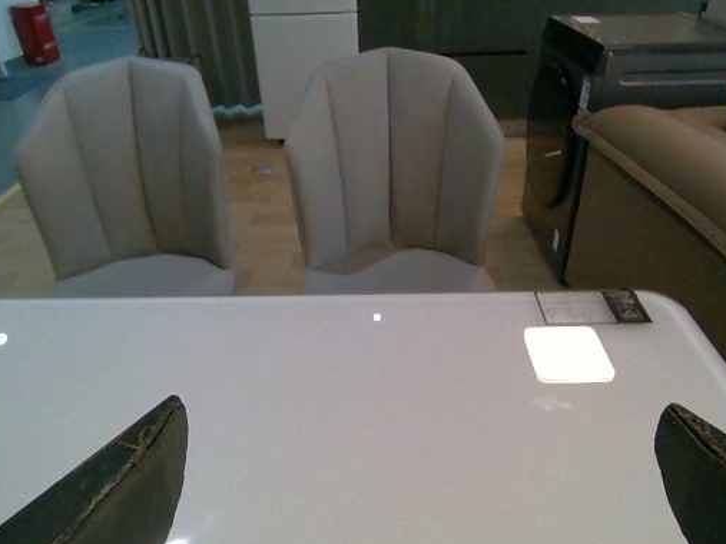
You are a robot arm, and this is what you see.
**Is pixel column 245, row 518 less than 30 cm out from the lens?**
No.

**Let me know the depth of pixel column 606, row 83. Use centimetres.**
About 172.6 cm.

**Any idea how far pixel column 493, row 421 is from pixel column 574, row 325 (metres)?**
About 0.209 m.

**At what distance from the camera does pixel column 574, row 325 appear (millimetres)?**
About 719 mm.

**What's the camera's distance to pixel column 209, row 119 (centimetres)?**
About 123.2 cm.

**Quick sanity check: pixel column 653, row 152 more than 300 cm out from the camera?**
No.

